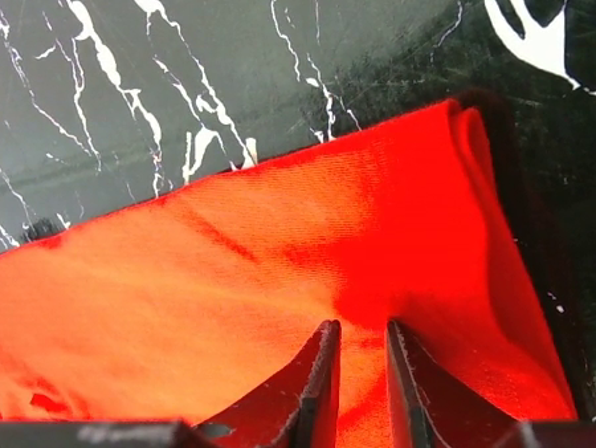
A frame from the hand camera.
[request] By how much, and which way, is the red cloth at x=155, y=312 off to the side of the gripper?
[reply] 0.089 metres left
[request] would 0.1 metres of forward travel leave the gripper short of the red cloth
Write 1 for yes and 0 for no.
[reply] 0
